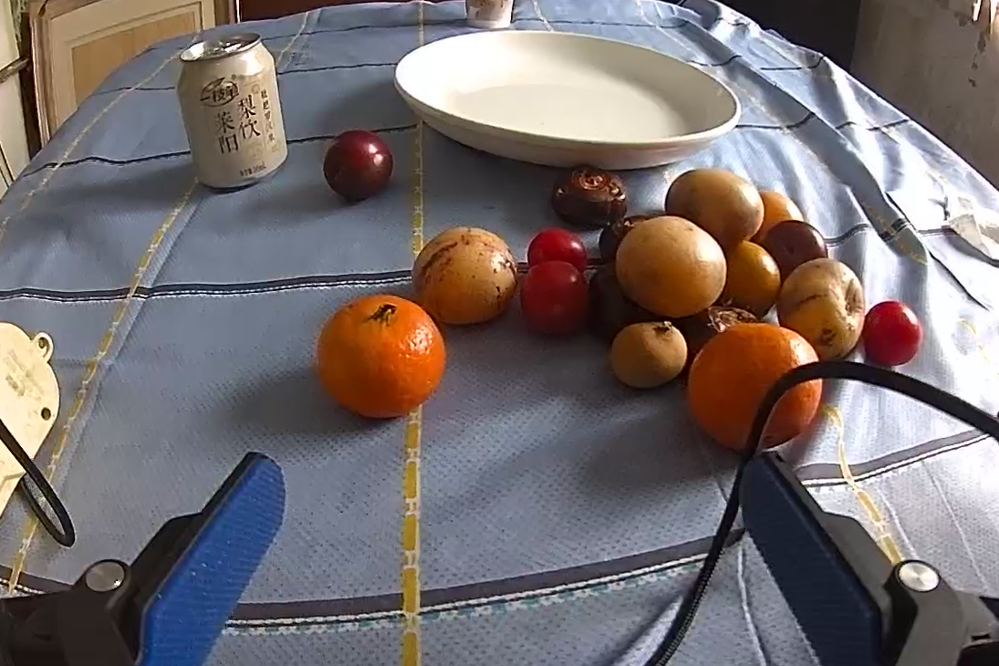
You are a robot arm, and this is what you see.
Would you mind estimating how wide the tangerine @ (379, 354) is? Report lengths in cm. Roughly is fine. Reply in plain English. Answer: The span of the tangerine @ (379, 354) from edge to edge is 5 centimetres.
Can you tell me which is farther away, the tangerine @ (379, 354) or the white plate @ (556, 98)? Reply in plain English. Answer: Comparing the white plate @ (556, 98) and the tangerine @ (379, 354), the more distant object is the white plate.
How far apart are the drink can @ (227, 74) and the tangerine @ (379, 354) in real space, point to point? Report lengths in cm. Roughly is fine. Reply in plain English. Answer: Taking depth into account, the drink can @ (227, 74) and the tangerine @ (379, 354) are 22 centimetres apart.
